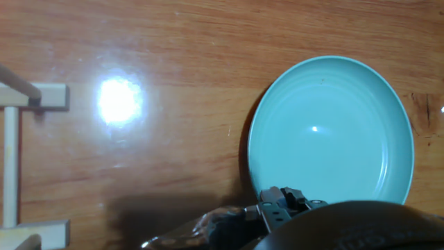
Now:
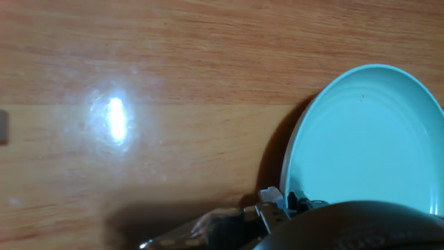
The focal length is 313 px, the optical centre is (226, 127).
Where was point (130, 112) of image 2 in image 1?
[156, 91]
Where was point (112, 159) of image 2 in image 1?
[144, 125]
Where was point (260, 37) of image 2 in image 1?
[257, 35]
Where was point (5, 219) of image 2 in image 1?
[69, 164]
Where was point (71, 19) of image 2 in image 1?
[115, 19]
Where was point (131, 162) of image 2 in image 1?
[157, 128]
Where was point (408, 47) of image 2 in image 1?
[380, 45]
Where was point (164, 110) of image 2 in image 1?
[181, 90]
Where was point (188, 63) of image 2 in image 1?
[200, 55]
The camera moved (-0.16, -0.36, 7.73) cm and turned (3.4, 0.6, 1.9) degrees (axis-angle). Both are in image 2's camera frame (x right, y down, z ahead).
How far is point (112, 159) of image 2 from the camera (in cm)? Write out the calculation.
In image 1: (144, 125)
Lens distortion: small
Corrected for the turn = (144, 125) rotated by (-3.4, -0.6, -1.9) degrees = (141, 146)
Parallax in x = 141 - 112 = 29 px
Pixels from centre = 141 - 226 = -85 px
Depth = (focal length · move right - pixels from centre · move ahead) / parallax = (313 · (-0.16) - (-85) · 7.73) / 29 = (-50.08 - (-657.05)) / 29 = 606.97 / 29 = 20.9 cm
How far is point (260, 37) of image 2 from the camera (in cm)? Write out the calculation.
In image 1: (257, 35)
Lens distortion: small
Corrected for the turn = (257, 35) rotated by (-3.4, -0.6, -1.9) degrees = (251, 54)
Parallax in y = 54 - 37 = 17 px
Pixels from centre = 54 - 127 = -73 px
Depth = (focal length · move down - pixels from centre · move ahead) / parallax = (313 · (-0.36) - (-73) · 7.73) / 17 = (-112.68 - (-564.29)) / 17 = 451.61 / 17 = 26.6 cm
